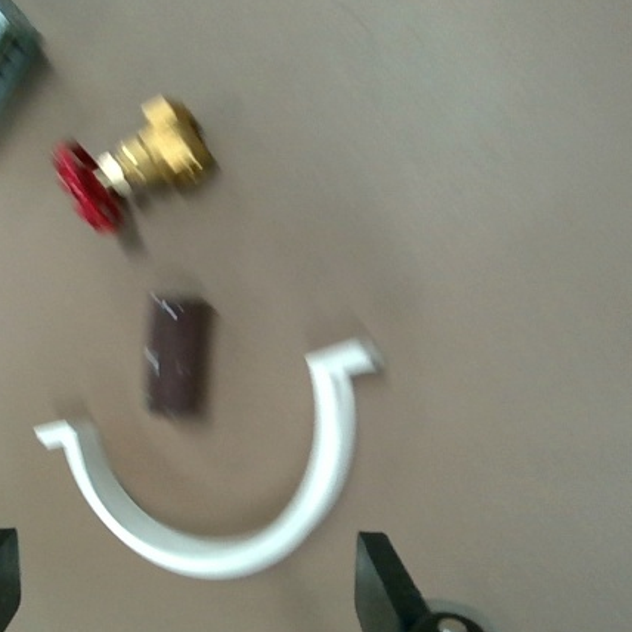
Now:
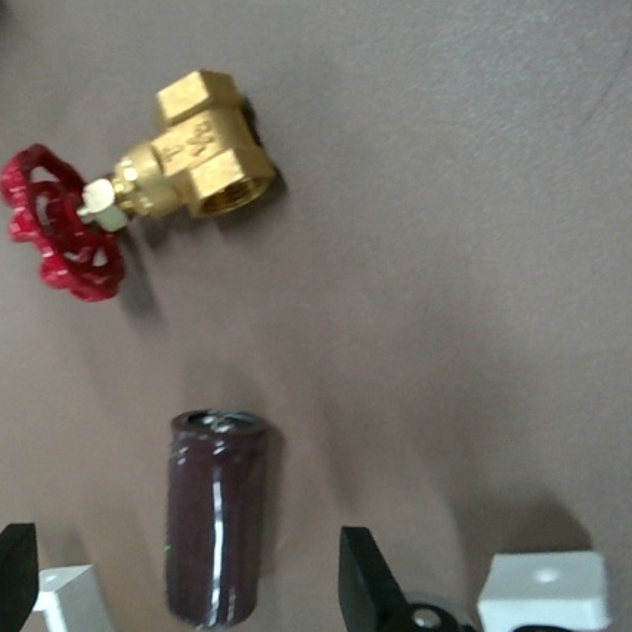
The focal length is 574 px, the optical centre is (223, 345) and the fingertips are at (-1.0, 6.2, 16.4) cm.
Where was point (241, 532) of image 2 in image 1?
[189, 355]
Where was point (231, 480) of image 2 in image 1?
[182, 323]
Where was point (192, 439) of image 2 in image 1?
[160, 301]
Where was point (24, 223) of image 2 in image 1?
[67, 181]
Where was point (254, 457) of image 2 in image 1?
[197, 313]
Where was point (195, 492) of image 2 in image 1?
[161, 329]
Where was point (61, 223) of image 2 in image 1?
[88, 184]
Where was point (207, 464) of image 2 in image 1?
[168, 314]
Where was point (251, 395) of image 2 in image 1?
[197, 287]
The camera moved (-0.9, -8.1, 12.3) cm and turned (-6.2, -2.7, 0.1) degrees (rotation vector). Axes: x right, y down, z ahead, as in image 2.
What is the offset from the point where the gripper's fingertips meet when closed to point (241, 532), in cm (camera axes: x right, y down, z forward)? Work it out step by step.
Match in image 1: (189, 355)
Lens distortion: small
Without the rotation = (189, 355) rotated by (6.2, 2.7, -0.1) degrees = (216, 293)
Shift in y = 293 - 532 = -239 px
Pixels from centre = 293 - 345 = -52 px
Depth = (focal length * move down - pixels from centre * move ahead) / shift = (574 * (-8.1) - (-52) * 12.3) / (-239) = (-4649.4 - (-639.6)) / (-239) = -4009.8 / (-239) = 16.8 cm
Right of the camera = (x - centre x) * depth / focal length = (241 - 223) * 16.8 / 574 = 0.5 cm
Down from the camera = (y - centre y) * depth / focal length = (532 - 345) * 16.8 / 574 = 5.5 cm
Offset = (right, down, depth) - fingertips = (0.5, 5.5, 16.8) - (-1.0, 6.2, 16.4) = (1.5, -0.7, 0.4) cm
Is that point where the fingertips would close? yes
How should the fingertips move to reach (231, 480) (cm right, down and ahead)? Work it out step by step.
Match in image 1: (182, 323)
Lens distortion: small
Without the rotation = (182, 323) rotated by (6.2, 2.7, -0.1) degrees = (209, 260)
Shift in y = 260 - 480 = -220 px
Pixels from centre = 260 - 345 = -85 px
Depth = (focal length * move down - pixels from centre * move ahead) / shift = (574 * (-8.1) - (-85) * 12.3) / (-220) = (-4649.4 - (-1045.5)) / (-220) = -3603.9 / (-220) = 16.4 cm
Right of the camera = (x - centre x) * depth / focal length = (231 - 223) * 16.4 / 574 = 0.2 cm
Down from the camera = (y - centre y) * depth / focal length = (480 - 345) * 16.4 / 574 = 3.9 cm
Offset = (right, down, depth) - fingertips = (0.2, 3.9, 16.4) - (-1.0, 6.2, 16.4) = (1.2, -2.3, 0.0) cm
Is that point where the fingertips would close? no
